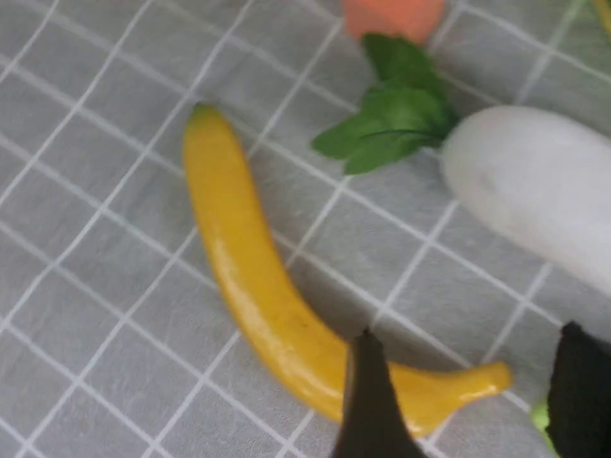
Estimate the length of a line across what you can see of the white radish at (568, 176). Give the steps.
Real span: about 5.8 cm
Opposite edges: (528, 248), (594, 132)
Span in the image = sqrt((594 - 528)^2 + (248 - 132)^2) = 133 px
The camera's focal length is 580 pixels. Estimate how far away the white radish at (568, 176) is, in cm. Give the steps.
Distance from the camera = focal length * real span / span in the image = 580 * 5.8 / 133 = 25.3 cm
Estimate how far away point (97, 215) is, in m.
0.312
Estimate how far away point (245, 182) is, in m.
0.273
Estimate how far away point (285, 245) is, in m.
0.294
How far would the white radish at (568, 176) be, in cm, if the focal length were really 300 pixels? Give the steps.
Distance from the camera = focal length * real span / span in the image = 300 * 5.8 / 133 = 13.1 cm
